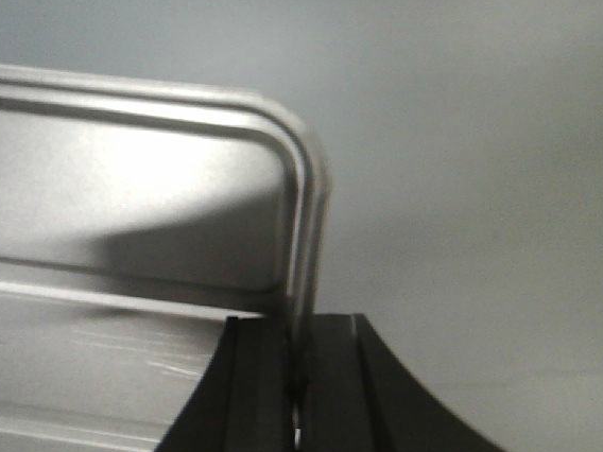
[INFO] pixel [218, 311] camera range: 12 cm
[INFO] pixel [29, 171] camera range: 12 cm
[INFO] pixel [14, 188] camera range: 12 cm
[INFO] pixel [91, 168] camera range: 12 cm
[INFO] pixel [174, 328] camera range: 13 cm
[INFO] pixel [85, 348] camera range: 14 cm
